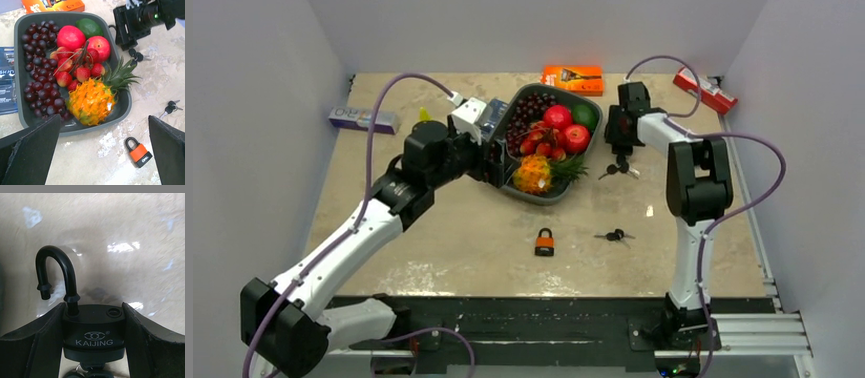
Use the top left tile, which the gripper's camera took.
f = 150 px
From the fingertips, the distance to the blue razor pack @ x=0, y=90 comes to 35 cm.
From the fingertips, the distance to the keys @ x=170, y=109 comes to 36 cm.
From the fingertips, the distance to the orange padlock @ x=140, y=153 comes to 26 cm.
